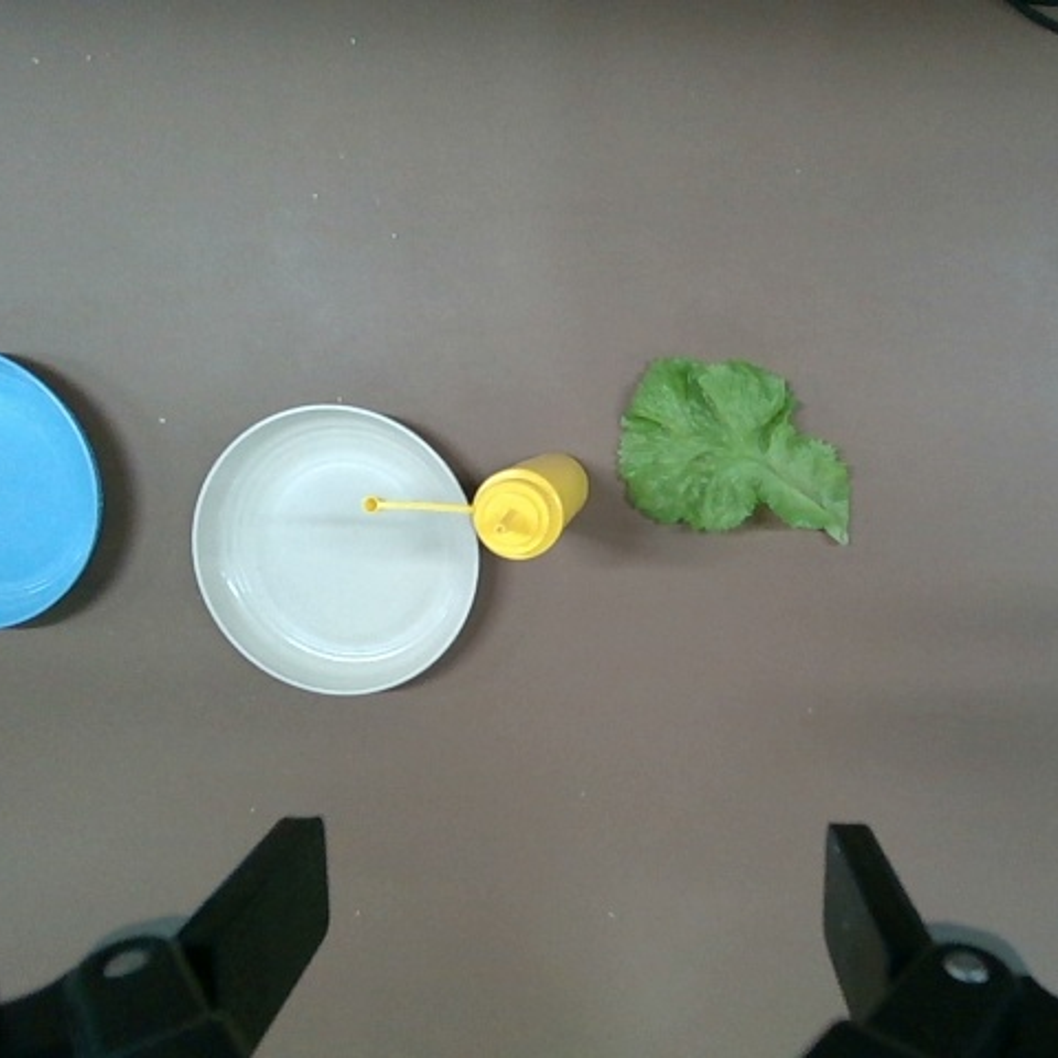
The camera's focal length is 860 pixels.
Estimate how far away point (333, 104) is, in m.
0.55
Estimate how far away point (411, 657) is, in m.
0.58
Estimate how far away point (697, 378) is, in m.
0.55
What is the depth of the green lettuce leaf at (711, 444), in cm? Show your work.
Physical size ~ 14.2 cm
Edges: (623, 436), (838, 457)
Apparent size = sqrt((838 - 623)**2 + (457 - 436)**2) = 216 px
Depth = focal length * physical size / apparent size = 860 * 14.2 / 216 = 56.5 cm
